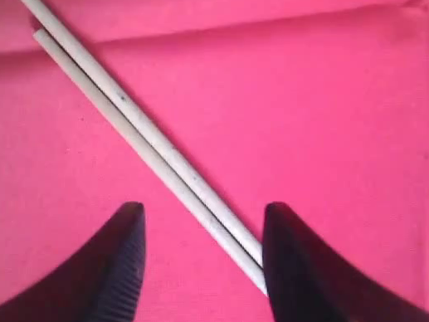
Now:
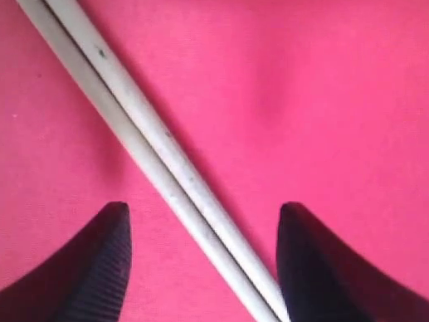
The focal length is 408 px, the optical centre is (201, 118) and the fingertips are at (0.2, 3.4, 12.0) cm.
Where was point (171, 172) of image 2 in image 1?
[178, 175]
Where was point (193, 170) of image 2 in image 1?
[194, 172]
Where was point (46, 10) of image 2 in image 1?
[85, 76]
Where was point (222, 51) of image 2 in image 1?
[202, 87]
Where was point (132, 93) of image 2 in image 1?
[145, 123]
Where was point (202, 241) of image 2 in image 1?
[208, 225]
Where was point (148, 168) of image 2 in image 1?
[162, 174]
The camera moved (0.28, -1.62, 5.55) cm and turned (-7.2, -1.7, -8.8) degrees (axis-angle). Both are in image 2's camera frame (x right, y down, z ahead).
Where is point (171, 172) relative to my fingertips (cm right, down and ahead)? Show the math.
In image 1: (178, 175)
Lens distortion: small
Corrected for the turn = (178, 175) rotated by (7.2, 1.7, 8.8) degrees = (186, 120)
Disparity in y = 120 - 172 = -52 px
Pixels from centre = 120 - 118 = 2 px
Depth = (focal length * move down - pixels from centre * move ahead) / disparity = (408 * (-1.62) - 2 * 5.55) / (-52) = (-660.96 - 11.1) / (-52) = -672.06 / (-52) = 12.9 cm
Right of the camera = (x - centre x) * depth / focal length = (171 - 201) * 12.9 / 408 = -0.9 cm
Down from the camera = (y - centre y) * depth / focal length = (172 - 118) * 12.9 / 408 = 1.7 cm
From the fingertips = (right, down, depth) - fingertips = (-0.9, 1.7, 12.9) - (0.2, 3.4, 12.0) = (-1.1, -1.7, 0.9) cm
Would closing now pinch that exact spot? maybe
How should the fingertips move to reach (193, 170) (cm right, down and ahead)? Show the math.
In image 1: (194, 172)
Lens distortion: small
Corrected for the turn = (194, 172) rotated by (7.2, 1.7, 8.8) degrees = (202, 120)
Disparity in y = 120 - 170 = -50 px
Pixels from centre = 120 - 118 = 2 px
Depth = (focal length * move down - pixels from centre * move ahead) / disparity = (408 * (-1.62) - 2 * 5.55) / (-50) = (-660.96 - 11.1) / (-50) = -672.06 / (-50) = 13.4 cm
Right of the camera = (x - centre x) * depth / focal length = (193 - 201) * 13.4 / 408 = -0.3 cm
Down from the camera = (y - centre y) * depth / focal length = (170 - 118) * 13.4 / 408 = 1.7 cm
From the fingertips = (right, down, depth) - fingertips = (-0.3, 1.7, 13.4) - (0.2, 3.4, 12.0) = (-0.5, -1.7, 1.4) cm
Would closing now pinch that exact spot? no
